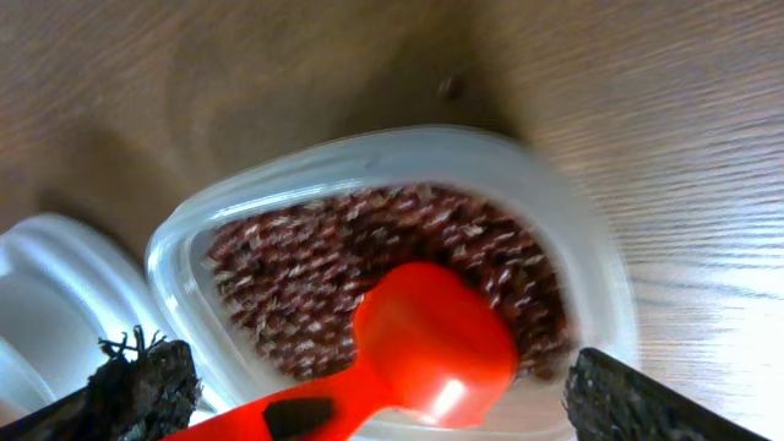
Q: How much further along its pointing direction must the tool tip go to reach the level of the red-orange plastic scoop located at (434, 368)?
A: 1.7 cm
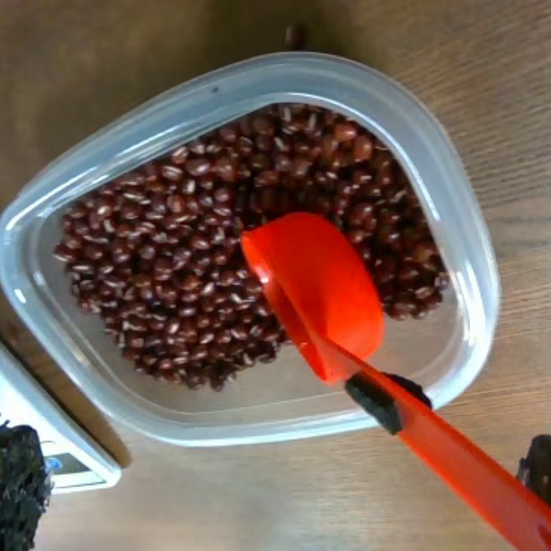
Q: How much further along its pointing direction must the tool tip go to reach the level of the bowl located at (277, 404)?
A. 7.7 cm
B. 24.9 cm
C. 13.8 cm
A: A.
